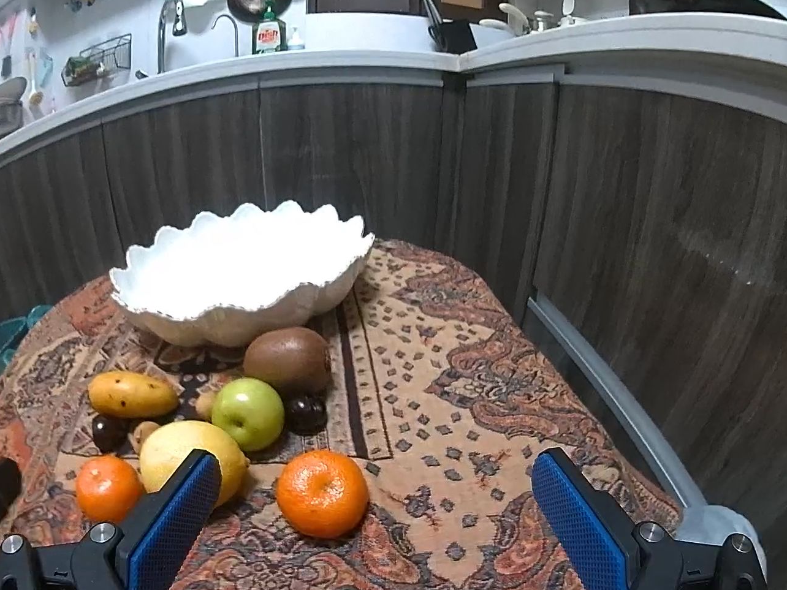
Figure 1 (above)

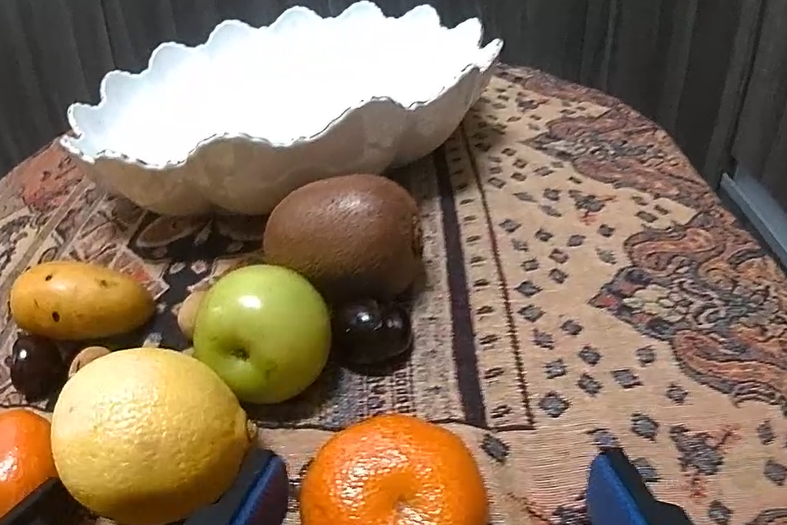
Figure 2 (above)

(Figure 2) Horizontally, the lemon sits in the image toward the left.
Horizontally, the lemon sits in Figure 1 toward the left.
